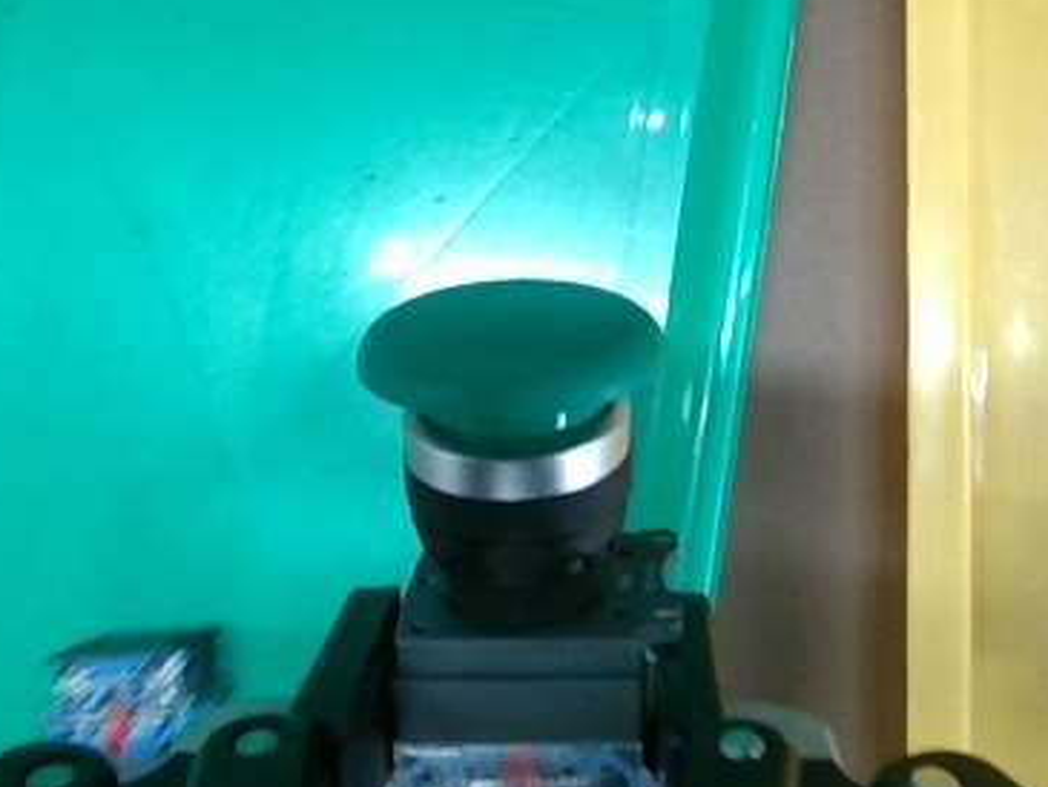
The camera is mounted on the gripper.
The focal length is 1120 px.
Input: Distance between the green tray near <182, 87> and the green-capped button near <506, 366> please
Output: 0.210 metres
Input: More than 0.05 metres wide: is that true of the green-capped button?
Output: no
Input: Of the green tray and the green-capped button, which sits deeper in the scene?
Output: the green tray
